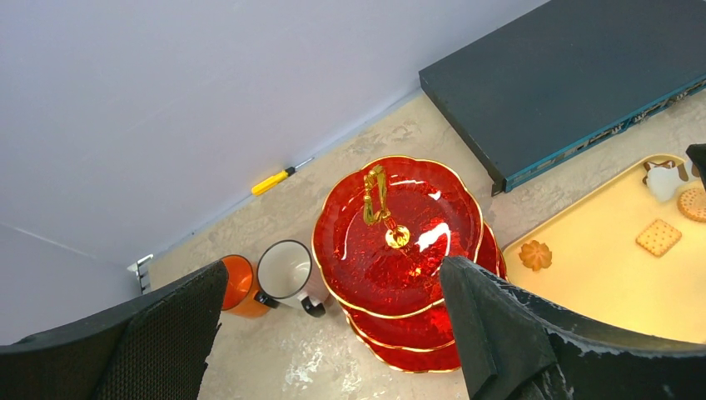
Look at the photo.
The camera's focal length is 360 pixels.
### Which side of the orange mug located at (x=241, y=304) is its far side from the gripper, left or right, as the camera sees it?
left

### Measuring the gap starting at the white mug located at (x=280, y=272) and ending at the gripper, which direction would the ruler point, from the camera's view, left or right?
right

